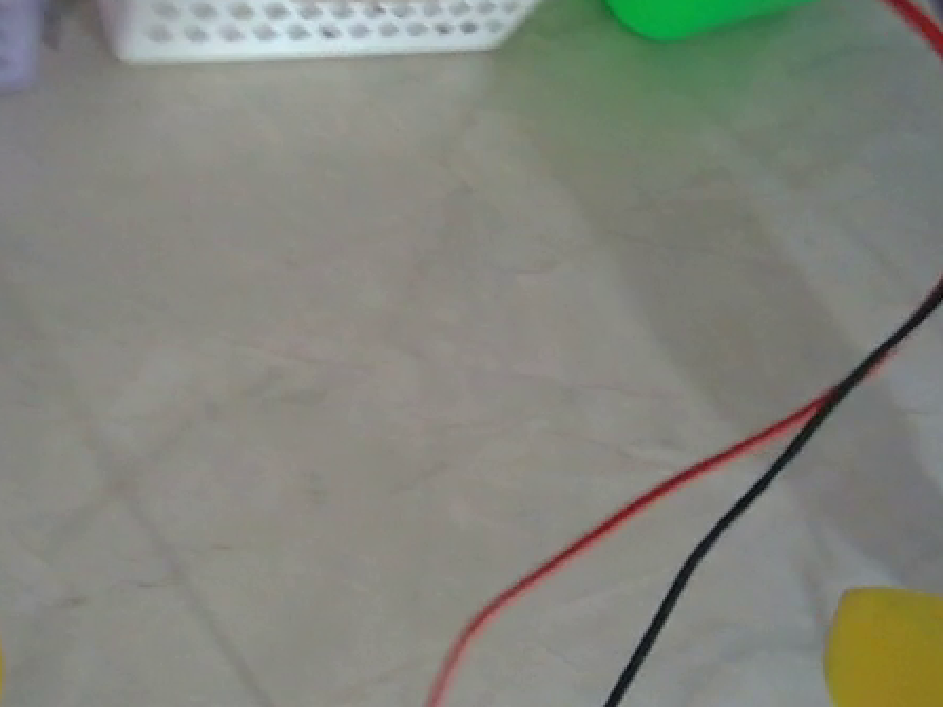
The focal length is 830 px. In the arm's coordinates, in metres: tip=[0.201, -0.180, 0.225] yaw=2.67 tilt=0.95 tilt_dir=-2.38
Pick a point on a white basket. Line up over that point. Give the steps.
White basket: pixel (231, 1)
Going straight down, the gripper lands at: (139, 670)
Error right in the picture ≈ -0.003 m
Error up in the picture ≈ 0.230 m
Picture right, in the arm's axes = (cos(yaw), sin(yaw)) = (cos(2.67), sin(2.67)) = (-0.891, 0.454)
Picture up, in the arm's axes = (-sin(yaw), cos(yaw)) = (-0.454, -0.891)
Move = error right × picture right + error up × picture up = -0.003 × (-0.891, 0.454) + 0.230 × (-0.454, -0.891) = (-0.102, -0.206) m
Target = tip + move = (0.201, -0.180) + (-0.102, -0.206) = (0.099, -0.386) m
Distance to move = √((-0.102)² + (-0.206)²) = 0.230 m
Lined up already (within 0.02 m)? 0.230 ≥ 0.02, so no
